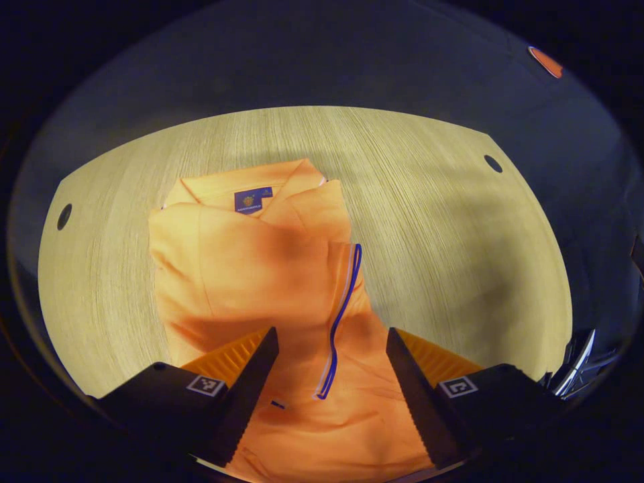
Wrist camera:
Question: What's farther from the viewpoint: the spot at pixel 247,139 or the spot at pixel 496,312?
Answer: the spot at pixel 247,139

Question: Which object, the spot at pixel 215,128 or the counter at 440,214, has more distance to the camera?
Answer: the spot at pixel 215,128

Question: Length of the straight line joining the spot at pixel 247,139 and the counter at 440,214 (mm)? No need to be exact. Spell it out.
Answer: two hundred seventy-seven millimetres

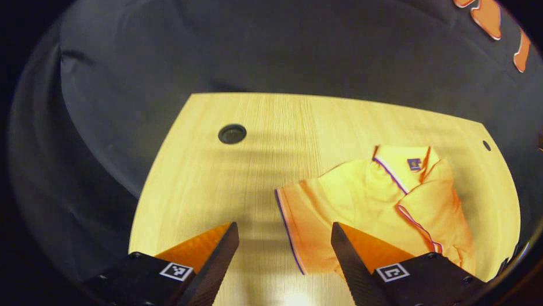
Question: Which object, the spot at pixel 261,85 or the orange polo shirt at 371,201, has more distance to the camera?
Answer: the spot at pixel 261,85

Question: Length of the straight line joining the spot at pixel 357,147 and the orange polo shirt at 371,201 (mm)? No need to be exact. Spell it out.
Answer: one hundred twenty-eight millimetres

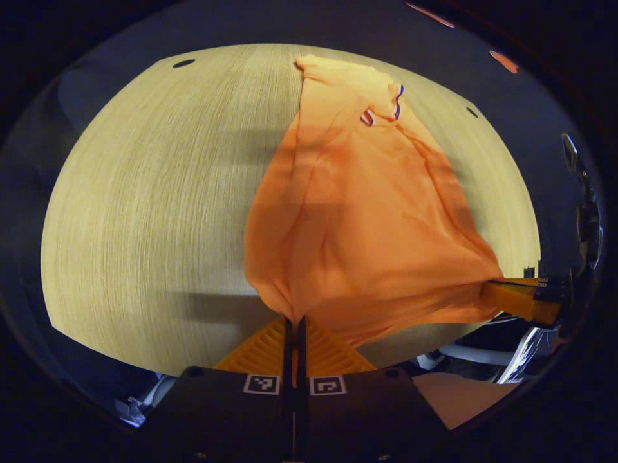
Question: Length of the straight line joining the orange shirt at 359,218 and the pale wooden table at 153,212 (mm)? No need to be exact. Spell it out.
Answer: two hundred ten millimetres

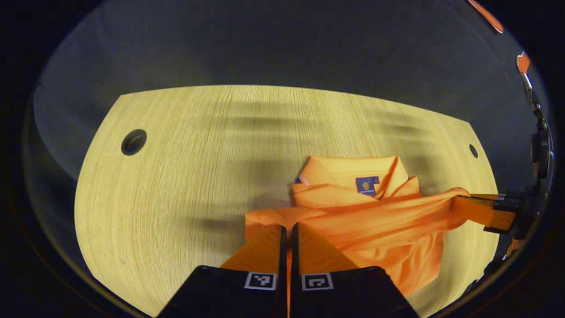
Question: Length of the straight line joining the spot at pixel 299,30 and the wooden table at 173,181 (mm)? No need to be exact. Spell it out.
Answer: three hundred three millimetres

